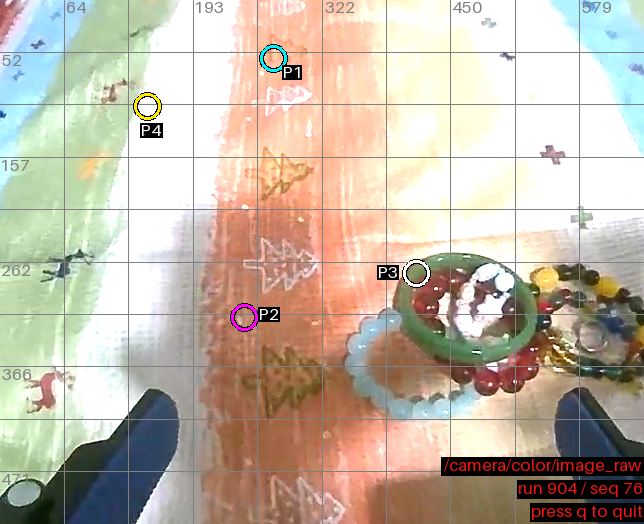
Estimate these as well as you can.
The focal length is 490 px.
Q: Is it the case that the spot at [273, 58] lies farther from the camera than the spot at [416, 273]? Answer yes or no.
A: Yes
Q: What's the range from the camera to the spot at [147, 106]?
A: About 34.1 cm
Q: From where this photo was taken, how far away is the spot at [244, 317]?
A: About 25.2 cm
